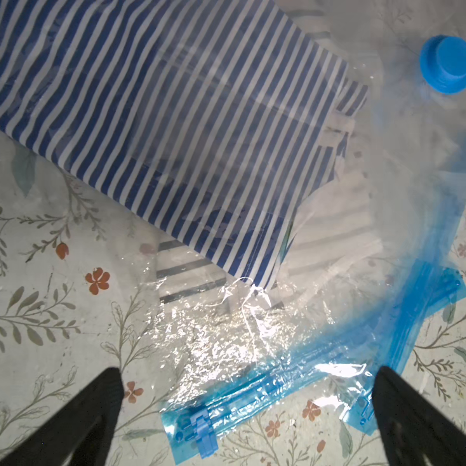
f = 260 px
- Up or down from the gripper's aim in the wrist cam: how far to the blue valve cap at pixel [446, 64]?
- up 110 mm
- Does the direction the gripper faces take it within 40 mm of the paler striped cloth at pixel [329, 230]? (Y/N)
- N
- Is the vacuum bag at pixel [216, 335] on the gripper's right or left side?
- left
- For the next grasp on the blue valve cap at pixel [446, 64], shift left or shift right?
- right
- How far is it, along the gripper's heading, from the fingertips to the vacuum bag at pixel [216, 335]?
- 87 mm
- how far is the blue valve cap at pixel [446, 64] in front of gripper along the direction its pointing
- 234 mm
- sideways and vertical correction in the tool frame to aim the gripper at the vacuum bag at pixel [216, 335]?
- left 23 mm, then down 73 mm
